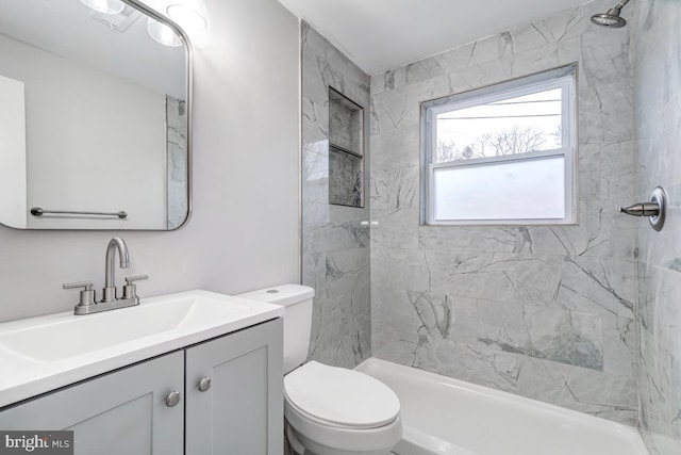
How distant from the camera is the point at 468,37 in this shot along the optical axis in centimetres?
194

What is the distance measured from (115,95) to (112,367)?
2.89 feet

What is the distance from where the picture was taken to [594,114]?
63.8 inches

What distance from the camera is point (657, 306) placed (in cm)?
119

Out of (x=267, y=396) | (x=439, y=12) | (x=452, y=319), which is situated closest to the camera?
(x=267, y=396)

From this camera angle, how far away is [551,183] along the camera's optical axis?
1810mm

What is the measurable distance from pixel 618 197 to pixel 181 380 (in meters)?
2.04

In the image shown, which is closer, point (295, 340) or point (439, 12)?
point (295, 340)

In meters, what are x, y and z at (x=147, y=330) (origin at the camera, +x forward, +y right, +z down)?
(0.95, -0.60, 0.32)

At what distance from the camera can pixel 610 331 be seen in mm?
1581

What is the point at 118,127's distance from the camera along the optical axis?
1012 millimetres

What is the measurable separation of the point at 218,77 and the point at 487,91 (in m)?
1.65

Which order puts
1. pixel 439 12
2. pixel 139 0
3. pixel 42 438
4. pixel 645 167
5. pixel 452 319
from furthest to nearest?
pixel 452 319, pixel 439 12, pixel 645 167, pixel 139 0, pixel 42 438

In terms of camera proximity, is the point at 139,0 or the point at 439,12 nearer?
the point at 139,0

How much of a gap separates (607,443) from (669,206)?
1.24 meters

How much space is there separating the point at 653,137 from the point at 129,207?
6.59 feet

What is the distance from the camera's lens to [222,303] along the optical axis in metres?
1.02

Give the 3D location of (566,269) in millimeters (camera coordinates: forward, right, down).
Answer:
(1691, 1258, 231)

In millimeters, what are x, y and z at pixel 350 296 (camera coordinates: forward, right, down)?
(2119, 70, 482)

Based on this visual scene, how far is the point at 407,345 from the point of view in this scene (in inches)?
86.7

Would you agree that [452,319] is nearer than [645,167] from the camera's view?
No

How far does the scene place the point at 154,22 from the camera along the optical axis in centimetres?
111

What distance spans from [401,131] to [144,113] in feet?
5.50
